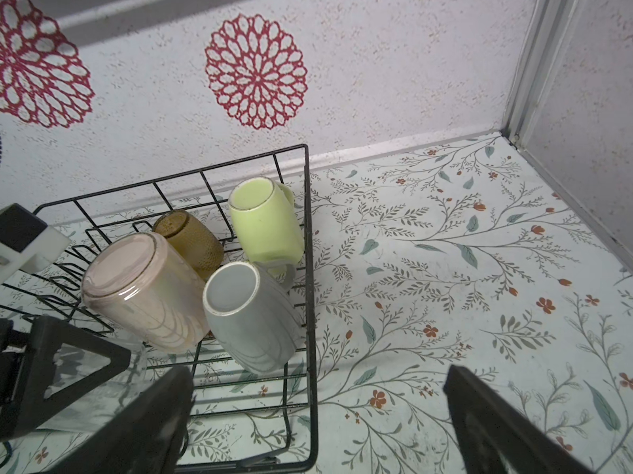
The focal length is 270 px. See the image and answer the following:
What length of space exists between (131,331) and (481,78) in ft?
2.06

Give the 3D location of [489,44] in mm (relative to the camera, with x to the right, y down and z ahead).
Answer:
(286, -298, 423)

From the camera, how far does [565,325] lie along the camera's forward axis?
274mm

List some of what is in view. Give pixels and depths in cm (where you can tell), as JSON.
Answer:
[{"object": "amber glass", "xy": [190, 238]}, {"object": "grey tumbler", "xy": [249, 320], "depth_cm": 22.6}, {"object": "lime-yellow tumbler", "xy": [264, 225], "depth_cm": 30.3}, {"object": "clear glass", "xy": [116, 399]}, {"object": "pearly pink mug", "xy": [140, 295], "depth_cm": 24.5}]

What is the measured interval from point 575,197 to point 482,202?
6.75 inches

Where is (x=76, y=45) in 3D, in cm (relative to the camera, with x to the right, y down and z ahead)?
(-37.0, -27.8, 40.9)

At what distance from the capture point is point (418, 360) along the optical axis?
0.28 metres

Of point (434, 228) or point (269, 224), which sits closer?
point (269, 224)

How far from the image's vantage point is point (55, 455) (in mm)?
306

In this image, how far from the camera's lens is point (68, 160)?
541 millimetres

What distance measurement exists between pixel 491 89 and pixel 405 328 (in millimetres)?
448

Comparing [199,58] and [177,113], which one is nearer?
[199,58]

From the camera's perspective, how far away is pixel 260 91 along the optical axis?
46.8cm

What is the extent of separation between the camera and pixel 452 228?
0.38 metres

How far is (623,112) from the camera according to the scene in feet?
1.08

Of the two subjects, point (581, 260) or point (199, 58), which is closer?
point (581, 260)

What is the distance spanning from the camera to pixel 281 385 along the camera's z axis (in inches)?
11.80

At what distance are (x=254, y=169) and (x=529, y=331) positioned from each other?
0.52 m
